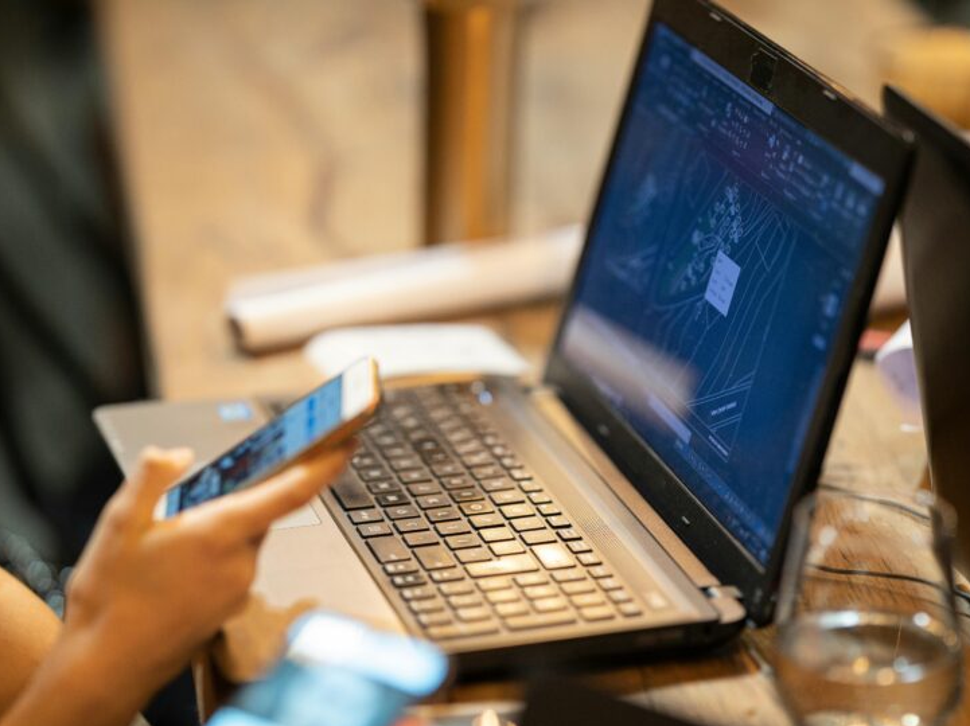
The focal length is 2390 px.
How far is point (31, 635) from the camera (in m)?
1.437
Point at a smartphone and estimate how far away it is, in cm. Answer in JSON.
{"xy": [285, 437], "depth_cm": 124.3}
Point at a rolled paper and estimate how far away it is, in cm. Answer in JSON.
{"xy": [401, 287], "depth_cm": 168.1}
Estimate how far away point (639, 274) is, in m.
1.411
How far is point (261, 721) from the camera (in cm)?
105.3
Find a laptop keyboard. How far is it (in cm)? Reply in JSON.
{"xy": [470, 525], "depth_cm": 133.0}
